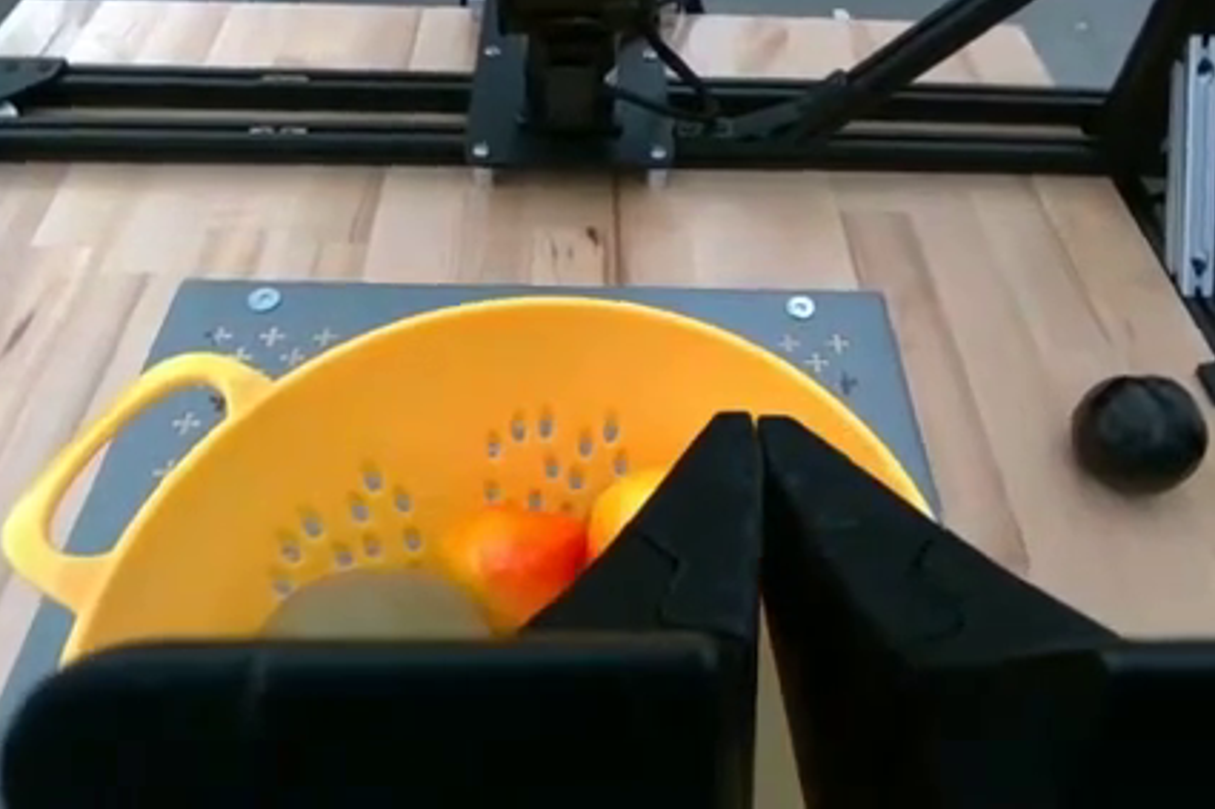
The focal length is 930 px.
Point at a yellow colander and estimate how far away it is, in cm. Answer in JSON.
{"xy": [504, 398], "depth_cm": 21.2}
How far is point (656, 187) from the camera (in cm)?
57.3
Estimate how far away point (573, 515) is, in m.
0.22
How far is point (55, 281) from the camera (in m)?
0.49
